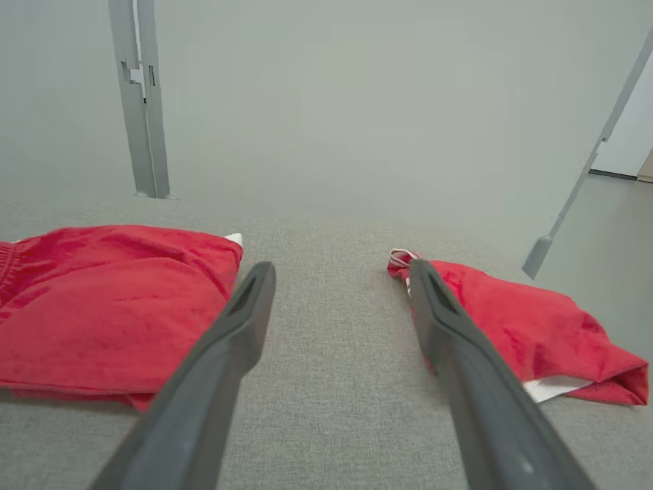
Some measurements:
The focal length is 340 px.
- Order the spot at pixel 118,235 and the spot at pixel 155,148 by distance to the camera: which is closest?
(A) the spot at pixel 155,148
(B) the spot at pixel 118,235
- B
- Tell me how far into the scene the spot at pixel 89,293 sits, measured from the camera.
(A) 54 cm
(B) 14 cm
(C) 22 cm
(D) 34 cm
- C
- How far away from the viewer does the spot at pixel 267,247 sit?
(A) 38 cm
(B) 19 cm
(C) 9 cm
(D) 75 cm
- A
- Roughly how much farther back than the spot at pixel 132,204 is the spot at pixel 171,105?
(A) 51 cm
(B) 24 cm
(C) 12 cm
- B
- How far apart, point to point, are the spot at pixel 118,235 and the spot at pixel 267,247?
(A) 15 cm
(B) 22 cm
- A
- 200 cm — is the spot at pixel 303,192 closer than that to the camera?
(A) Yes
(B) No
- A
